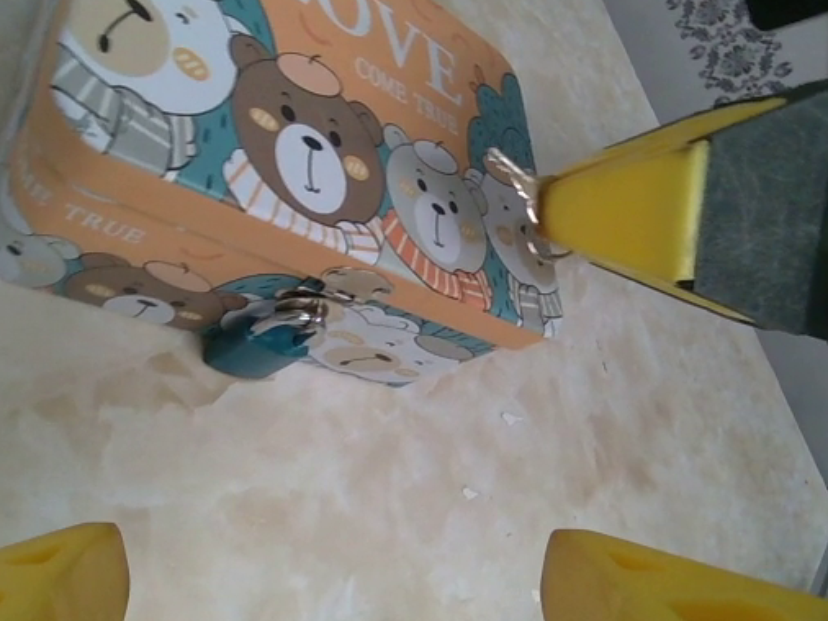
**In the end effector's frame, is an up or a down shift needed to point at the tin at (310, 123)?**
Up.

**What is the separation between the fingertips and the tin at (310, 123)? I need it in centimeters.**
11.5 centimetres.

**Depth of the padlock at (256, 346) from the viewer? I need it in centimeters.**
19.9 centimetres.

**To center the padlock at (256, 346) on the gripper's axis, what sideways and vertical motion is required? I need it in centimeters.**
2.4 centimetres left and 2.1 centimetres down.

